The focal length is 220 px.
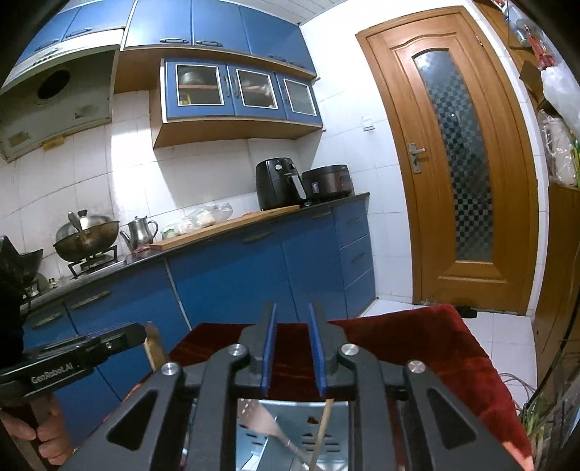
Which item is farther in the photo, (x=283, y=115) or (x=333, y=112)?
(x=333, y=112)

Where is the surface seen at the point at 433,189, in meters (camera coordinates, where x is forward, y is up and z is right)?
(1.058, 0.357, 0.824)

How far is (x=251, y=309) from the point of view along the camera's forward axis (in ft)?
2.758

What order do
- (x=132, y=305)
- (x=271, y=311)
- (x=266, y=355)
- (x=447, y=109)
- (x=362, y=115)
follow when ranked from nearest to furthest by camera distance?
(x=266, y=355)
(x=271, y=311)
(x=132, y=305)
(x=447, y=109)
(x=362, y=115)

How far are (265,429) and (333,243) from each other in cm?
109.2

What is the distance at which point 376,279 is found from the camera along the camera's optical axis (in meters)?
1.538

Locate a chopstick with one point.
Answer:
[321,431]

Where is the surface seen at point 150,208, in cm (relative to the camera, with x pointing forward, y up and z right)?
(98.1, 22.6, -72.8)

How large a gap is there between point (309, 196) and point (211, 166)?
634mm

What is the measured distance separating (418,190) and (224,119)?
1.139m

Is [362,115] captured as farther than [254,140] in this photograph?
No

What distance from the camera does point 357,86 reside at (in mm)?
1120

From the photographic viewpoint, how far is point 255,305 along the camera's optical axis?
0.854 meters

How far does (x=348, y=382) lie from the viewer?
6.6cm

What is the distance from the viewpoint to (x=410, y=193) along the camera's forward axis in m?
1.167

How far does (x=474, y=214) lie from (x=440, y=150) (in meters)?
0.407

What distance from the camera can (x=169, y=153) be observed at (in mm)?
1020

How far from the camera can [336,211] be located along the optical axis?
118.4 cm
